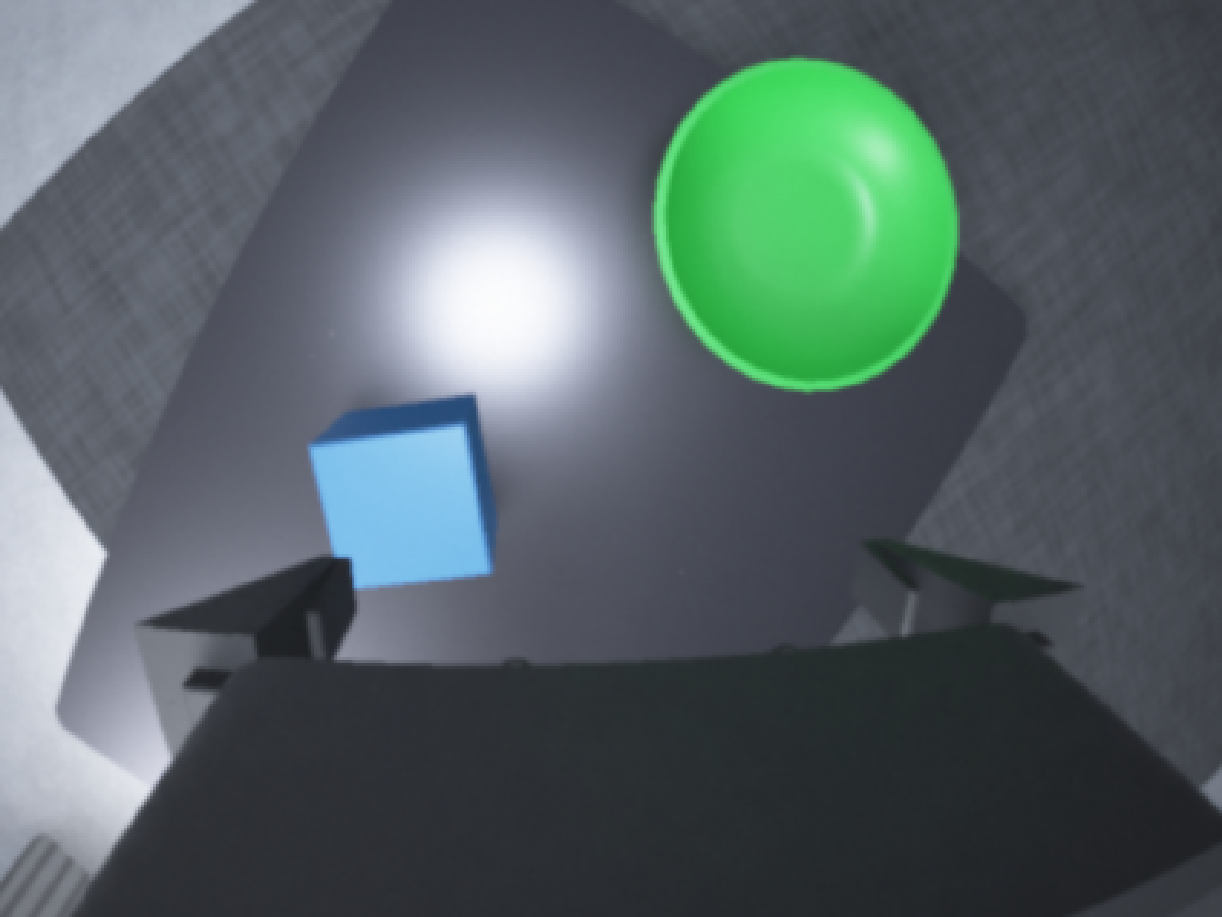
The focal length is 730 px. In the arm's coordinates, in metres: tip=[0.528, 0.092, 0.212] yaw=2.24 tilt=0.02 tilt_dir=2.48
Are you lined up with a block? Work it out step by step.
Block: pixel (407, 491)
Spot straight below the gripper: (569, 425)
Offset right in the image ~ -0.054 m
Offset up in the image ~ -0.008 m
Image right, in the arm's axes = (cos(yaw), sin(yaw)) = (cos(2.24), sin(2.24)) = (-0.620, 0.784)
Image up, in the arm's axes = (-sin(yaw), cos(yaw)) = (-0.784, -0.620)
Move = offset right * image right + offset up * image up = -0.054 * (-0.620, 0.784) + (-0.008) * (-0.784, -0.620) = (0.040, -0.037) m
Target = tip + move = (0.528, 0.092) + (0.040, -0.037) = (0.568, 0.055) m
Length of the move = sqrt(0.040**2 + (-0.037)**2) = 0.054 m
Lined up (within 0.02 m)? 0.054 >= 0.02, so no
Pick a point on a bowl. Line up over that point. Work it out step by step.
Bowl: pixel (805, 223)
Spot straight below the gripper: (569, 425)
Offset right in the image ~ 0.090 m
Offset up in the image ~ 0.075 m
Image right, in the arm's axes = (cos(yaw), sin(yaw)) = (cos(2.24), sin(2.24)) = (-0.620, 0.784)
Image up, in the arm's axes = (-sin(yaw), cos(yaw)) = (-0.784, -0.620)
Move = offset right * image right + offset up * image up = 0.090 * (-0.620, 0.784) + 0.075 * (-0.784, -0.620) = (-0.115, 0.024) m
Target = tip + move = (0.528, 0.092) + (-0.115, 0.024) = (0.413, 0.116) m
Length of the move = sqrt((-0.115)**2 + 0.024**2) = 0.117 m
Lined up already (within 0.02 m)? 0.117 >= 0.02, so no
